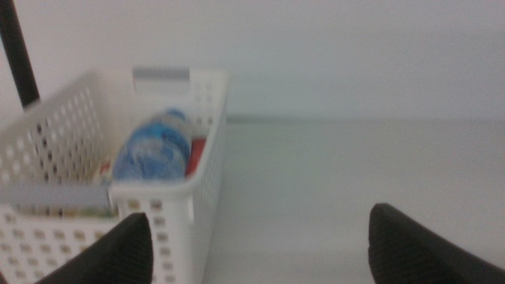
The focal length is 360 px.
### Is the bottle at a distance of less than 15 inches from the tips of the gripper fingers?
yes

